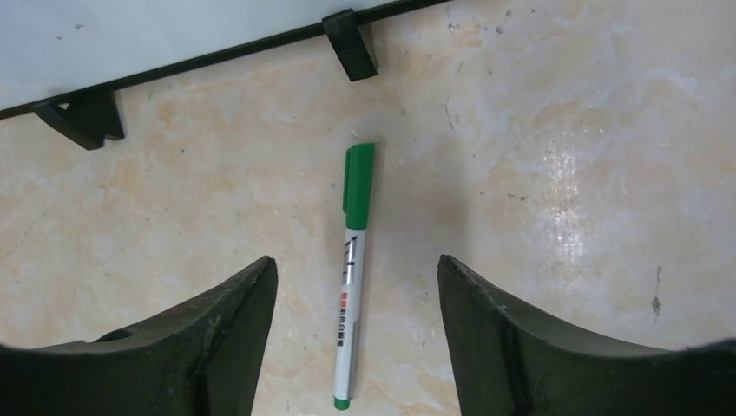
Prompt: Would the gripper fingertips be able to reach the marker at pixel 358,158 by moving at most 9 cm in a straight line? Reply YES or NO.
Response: YES

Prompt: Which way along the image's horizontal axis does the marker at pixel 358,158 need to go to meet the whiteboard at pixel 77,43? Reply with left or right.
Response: left

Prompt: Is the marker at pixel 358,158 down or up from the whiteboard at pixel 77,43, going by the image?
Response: down

